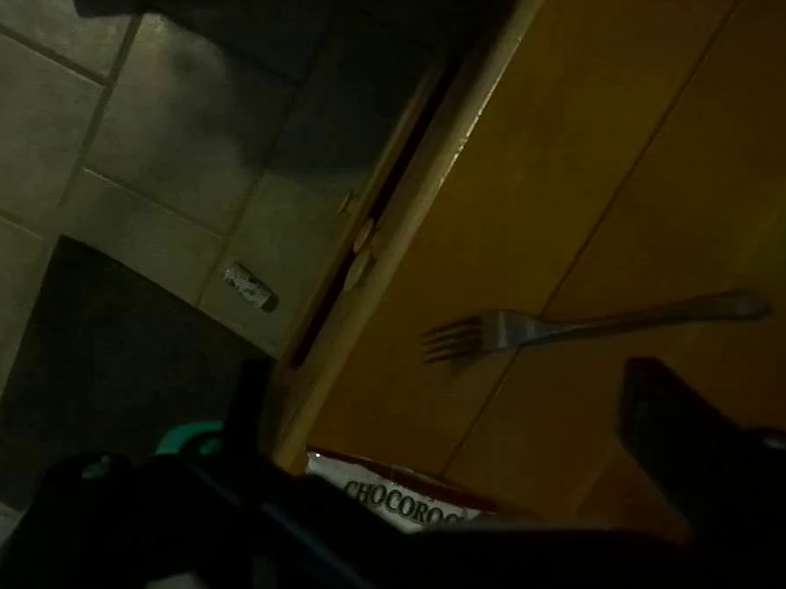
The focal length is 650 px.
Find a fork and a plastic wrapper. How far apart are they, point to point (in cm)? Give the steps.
Fork: at (534, 329), depth ≈ 35.7 cm
Plastic wrapper: at (390, 495), depth ≈ 35.2 cm
Gap in the image plane ≈ 12.0 cm
Depth gap = 35.7 - 35.2 = 0.5 cm
Straight-line distance = √(gap in the image plane² + depth gap²) = √(12.0² + 0.5²) = 12.0 cm
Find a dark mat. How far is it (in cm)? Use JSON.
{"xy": [111, 366], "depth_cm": 124.5}
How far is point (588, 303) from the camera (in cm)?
36.3
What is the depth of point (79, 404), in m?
1.271
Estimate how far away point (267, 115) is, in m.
1.101
